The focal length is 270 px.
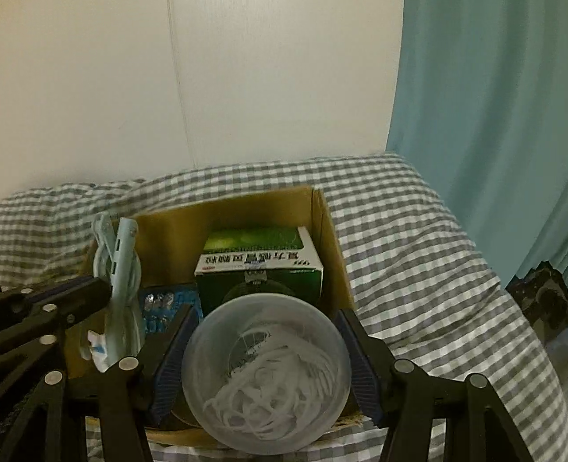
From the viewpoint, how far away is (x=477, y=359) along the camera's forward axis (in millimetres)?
188

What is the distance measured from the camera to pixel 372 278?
27.3cm

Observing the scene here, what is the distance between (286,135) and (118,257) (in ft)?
1.033

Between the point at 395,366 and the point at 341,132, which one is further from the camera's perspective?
the point at 341,132

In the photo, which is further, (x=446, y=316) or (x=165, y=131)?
(x=165, y=131)

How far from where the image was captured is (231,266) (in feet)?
0.593

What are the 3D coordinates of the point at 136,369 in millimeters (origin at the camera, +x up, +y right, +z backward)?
(-43, -45, -67)

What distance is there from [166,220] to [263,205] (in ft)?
0.287

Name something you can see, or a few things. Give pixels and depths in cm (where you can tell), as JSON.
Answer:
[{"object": "checked bedcover", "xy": [422, 253], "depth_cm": 27.9}, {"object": "cardboard box", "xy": [325, 226], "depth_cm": 20.8}, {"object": "green carton", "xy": [258, 271], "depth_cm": 17.6}, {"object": "clear round tub", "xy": [265, 368]}]

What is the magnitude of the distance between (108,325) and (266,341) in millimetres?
93

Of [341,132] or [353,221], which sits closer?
[353,221]

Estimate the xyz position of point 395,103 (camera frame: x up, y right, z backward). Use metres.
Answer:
(0.203, 0.180, -0.377)

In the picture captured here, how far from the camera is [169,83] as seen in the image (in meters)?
0.302

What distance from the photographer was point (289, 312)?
10.2 cm

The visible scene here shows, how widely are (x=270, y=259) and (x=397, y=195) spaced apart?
0.235 metres

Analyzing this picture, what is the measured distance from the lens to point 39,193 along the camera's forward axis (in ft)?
1.040

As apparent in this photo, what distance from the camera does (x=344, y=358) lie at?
9.5 centimetres

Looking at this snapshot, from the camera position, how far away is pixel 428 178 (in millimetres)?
549
